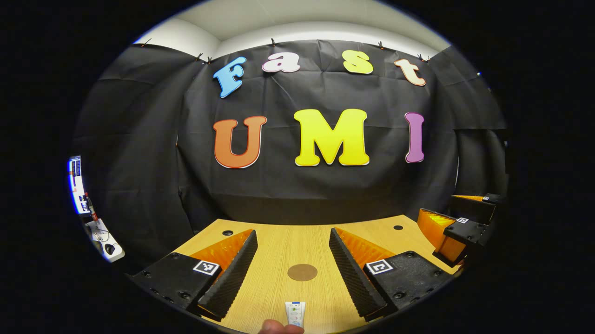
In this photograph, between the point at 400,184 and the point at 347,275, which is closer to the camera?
the point at 347,275

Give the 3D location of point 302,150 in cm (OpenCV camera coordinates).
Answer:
(2.7, -10.6, 63.7)

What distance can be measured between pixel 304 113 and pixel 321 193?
417 millimetres

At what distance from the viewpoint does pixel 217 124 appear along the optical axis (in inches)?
25.22

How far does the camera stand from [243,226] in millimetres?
622

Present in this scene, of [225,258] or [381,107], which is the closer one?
[225,258]

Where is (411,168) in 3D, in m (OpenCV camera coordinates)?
(0.594, -0.020, 0.602)

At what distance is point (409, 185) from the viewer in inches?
24.51

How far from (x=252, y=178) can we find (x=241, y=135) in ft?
0.773

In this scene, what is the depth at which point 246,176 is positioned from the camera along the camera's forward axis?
64.7 cm

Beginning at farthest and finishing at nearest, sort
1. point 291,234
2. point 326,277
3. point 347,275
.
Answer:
point 291,234
point 326,277
point 347,275

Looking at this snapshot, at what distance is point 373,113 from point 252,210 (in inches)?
30.96

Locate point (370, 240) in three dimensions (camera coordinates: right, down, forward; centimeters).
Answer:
(28.8, 30.3, 46.6)

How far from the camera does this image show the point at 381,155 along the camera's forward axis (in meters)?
0.616

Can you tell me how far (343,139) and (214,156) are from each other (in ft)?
2.019

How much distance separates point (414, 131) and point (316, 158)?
0.552 metres

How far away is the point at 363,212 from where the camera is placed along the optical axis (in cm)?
66.8

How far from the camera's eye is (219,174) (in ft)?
2.127

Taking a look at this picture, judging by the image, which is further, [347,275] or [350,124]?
[350,124]

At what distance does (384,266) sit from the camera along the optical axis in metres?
0.061

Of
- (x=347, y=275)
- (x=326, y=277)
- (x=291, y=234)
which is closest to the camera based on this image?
(x=347, y=275)

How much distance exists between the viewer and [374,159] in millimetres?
624

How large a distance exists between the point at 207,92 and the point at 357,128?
84.9 centimetres
